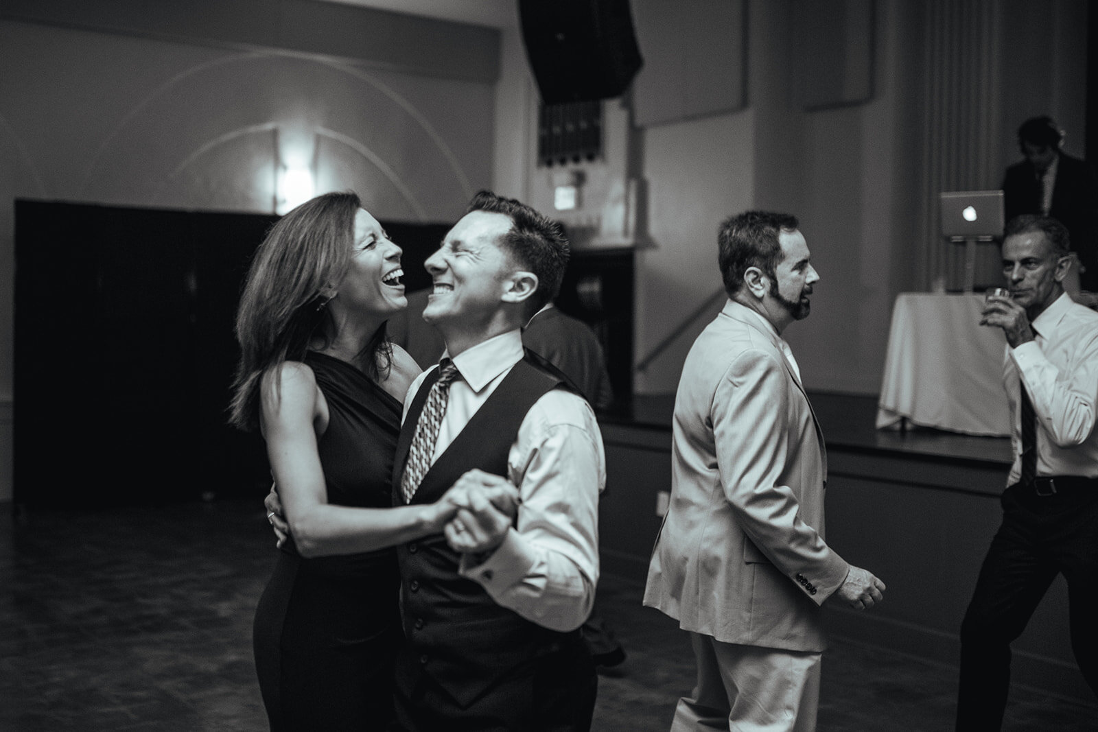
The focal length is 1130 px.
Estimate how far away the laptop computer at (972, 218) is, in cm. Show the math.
Edges: (940, 215), (1003, 215)
Real span ≈ 33.9 cm
Apparent span = 1003 - 940 = 63 px
Depth = focal length * real span / apparent span = 1130 * 33.9 / 63 = 608.0 cm
